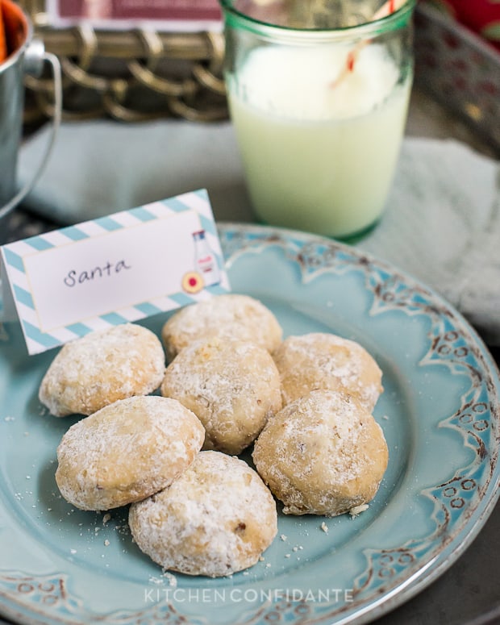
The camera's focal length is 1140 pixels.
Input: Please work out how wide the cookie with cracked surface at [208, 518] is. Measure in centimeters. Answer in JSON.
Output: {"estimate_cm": 4.6}
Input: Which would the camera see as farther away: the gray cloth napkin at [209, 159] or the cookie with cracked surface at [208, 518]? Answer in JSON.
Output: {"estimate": "gray cloth napkin"}
